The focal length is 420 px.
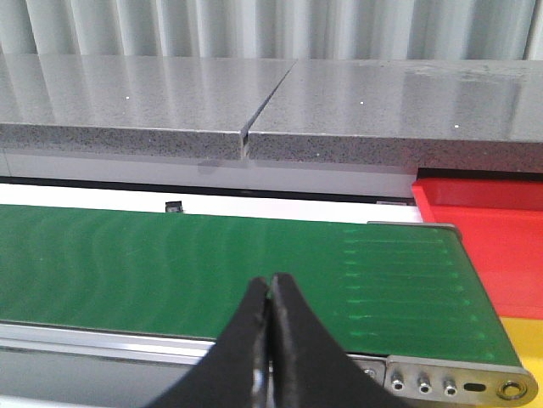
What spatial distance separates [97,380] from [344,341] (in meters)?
0.17

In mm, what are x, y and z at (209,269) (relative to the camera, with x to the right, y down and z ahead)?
(-44, 57, 317)

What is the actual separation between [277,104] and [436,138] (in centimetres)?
25.2

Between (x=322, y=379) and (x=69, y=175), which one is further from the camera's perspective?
(x=69, y=175)

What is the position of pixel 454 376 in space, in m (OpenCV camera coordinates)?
(0.103, 0.102, 0.235)

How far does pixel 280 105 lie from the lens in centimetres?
65.2

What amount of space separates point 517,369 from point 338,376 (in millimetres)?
216

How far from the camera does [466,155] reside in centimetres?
49.8

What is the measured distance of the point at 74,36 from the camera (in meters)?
1.19

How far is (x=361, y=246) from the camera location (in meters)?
0.34

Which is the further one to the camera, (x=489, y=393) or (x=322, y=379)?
(x=489, y=393)

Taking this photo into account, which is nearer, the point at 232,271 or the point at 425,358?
the point at 425,358

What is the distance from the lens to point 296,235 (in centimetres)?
35.7

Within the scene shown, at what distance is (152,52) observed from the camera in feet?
3.82

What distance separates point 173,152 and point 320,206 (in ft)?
0.68

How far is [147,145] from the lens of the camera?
0.56 m

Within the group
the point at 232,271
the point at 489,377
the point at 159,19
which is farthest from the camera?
the point at 159,19

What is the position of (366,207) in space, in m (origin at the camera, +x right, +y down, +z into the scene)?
(0.128, 0.018, 0.545)

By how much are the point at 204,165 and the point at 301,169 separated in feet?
0.44

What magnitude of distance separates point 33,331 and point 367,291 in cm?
22.1

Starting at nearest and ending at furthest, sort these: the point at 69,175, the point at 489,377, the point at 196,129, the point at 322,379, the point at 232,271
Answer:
1. the point at 322,379
2. the point at 489,377
3. the point at 232,271
4. the point at 196,129
5. the point at 69,175

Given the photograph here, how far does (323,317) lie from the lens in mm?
270

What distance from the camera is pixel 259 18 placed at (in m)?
1.07
